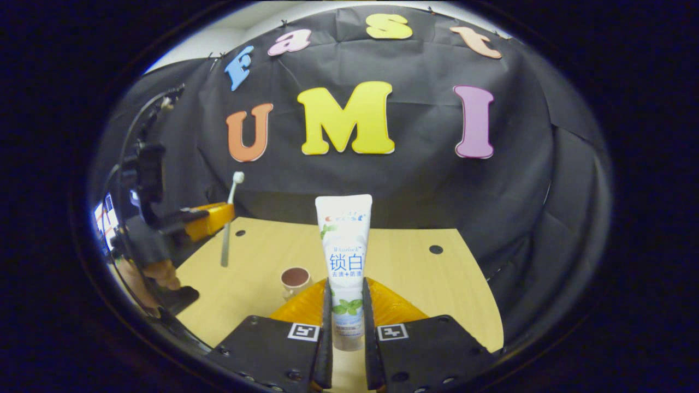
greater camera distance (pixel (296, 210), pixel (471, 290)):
Pixel (296, 210)
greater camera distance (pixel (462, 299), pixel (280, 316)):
Pixel (462, 299)
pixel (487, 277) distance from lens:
26.9 inches
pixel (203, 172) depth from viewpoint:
29.7 inches
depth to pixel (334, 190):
27.6 inches
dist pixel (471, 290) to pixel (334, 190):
25.4 inches
